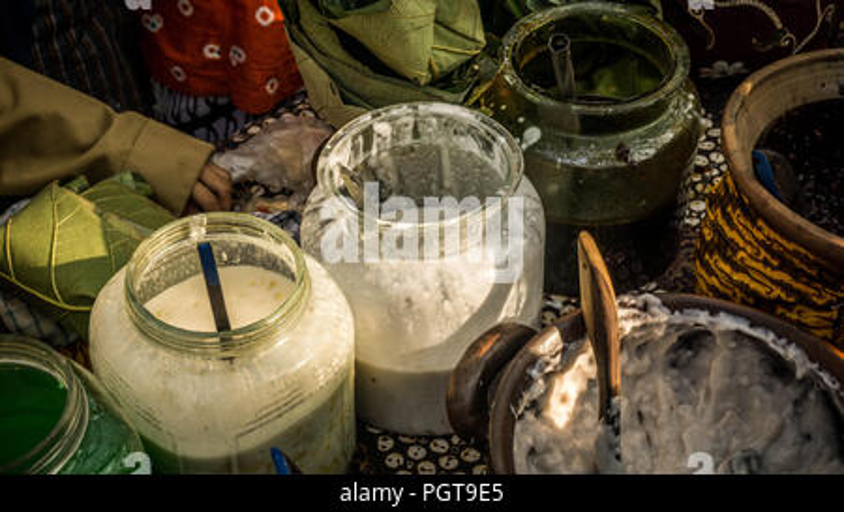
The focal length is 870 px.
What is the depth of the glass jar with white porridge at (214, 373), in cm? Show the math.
Edge pixels: (87, 343), (354, 343)
Real size ~ 20.1 cm
Size in the image = 354 - 87 = 267 px
Distance = focal length * real size / size in the image = 870 * 20.1 / 267 = 65.5 cm
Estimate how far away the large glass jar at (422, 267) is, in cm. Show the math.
Edge pixels: (422, 102), (422, 434)
Real size ~ 28.5 cm
Size in the image = 434 - 102 = 332 px
Distance = focal length * real size / size in the image = 870 * 28.5 / 332 = 74.7 cm
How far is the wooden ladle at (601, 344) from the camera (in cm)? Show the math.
Edge pixels: (591, 234), (615, 461)
Real size ~ 16.4 cm
Size in the image = sqrt((615 - 591)**2 + (461 - 234)**2) = 228 px
Distance = focal length * real size / size in the image = 870 * 16.4 / 228 = 62.6 cm
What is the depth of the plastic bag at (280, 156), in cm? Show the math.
Edge pixels: (212, 157), (316, 157)
Real size ~ 12.3 cm
Size in the image = 316 - 212 = 104 px
Distance = focal length * real size / size in the image = 870 * 12.3 / 104 = 102.9 cm
